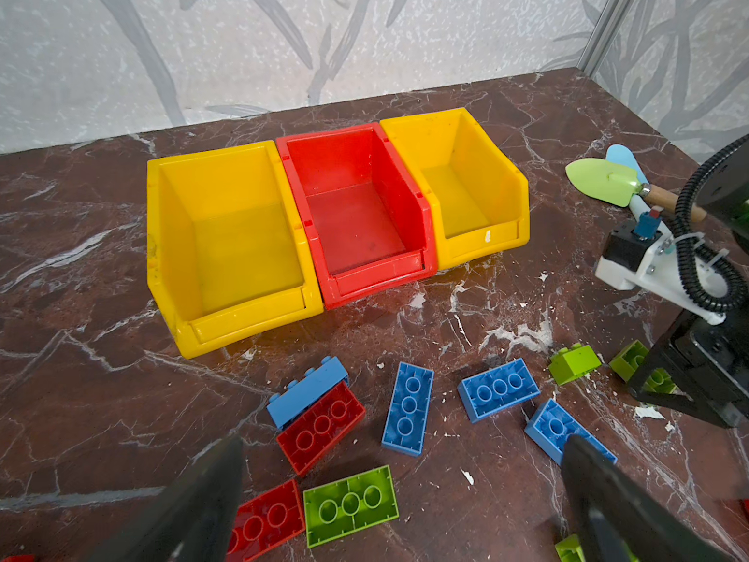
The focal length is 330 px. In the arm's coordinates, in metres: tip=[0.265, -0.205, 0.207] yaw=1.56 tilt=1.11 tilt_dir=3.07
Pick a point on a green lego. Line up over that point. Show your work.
Green lego: pixel (351, 504)
Spot straight below the gripper: (372, 502)
Gap right in the image ~ -0.016 m
Gap up in the image ~ -0.001 m
Image right, in the arm's axes = (cos(yaw), sin(yaw)) = (cos(1.56), sin(1.56)) = (0.011, 1.000)
Image up, in the arm's axes = (-sin(yaw), cos(yaw)) = (-1.000, 0.011)
Move = gap right * image right + gap up * image up = -0.016 * (0.011, 1.000) + (-0.001) * (-1.000, 0.011) = (0.001, -0.016) m
New position = tip + move = (0.265, -0.205) + (0.001, -0.016) = (0.266, -0.221) m
Distance to move = sqrt(0.001**2 + (-0.016)**2) = 0.016 m
Already lined up (within 0.02 m)? 0.016 < 0.02, so yes
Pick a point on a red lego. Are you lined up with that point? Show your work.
Red lego: pixel (322, 427)
Spot straight below the gripper: (372, 502)
Gap right in the image ~ -0.043 m
Gap up in the image ~ 0.049 m
Image right, in the arm's axes = (cos(yaw), sin(yaw)) = (cos(1.56), sin(1.56)) = (0.011, 1.000)
Image up, in the arm's axes = (-sin(yaw), cos(yaw)) = (-1.000, 0.011)
Move = gap right * image right + gap up * image up = -0.043 * (0.011, 1.000) + 0.049 * (-1.000, 0.011) = (-0.049, -0.042) m
New position = tip + move = (0.265, -0.205) + (-0.049, -0.042) = (0.216, -0.247) m
Distance to move = sqrt((-0.049)**2 + (-0.042)**2) = 0.065 m
Lined up (within 0.02 m)? 0.065 >= 0.02, so no
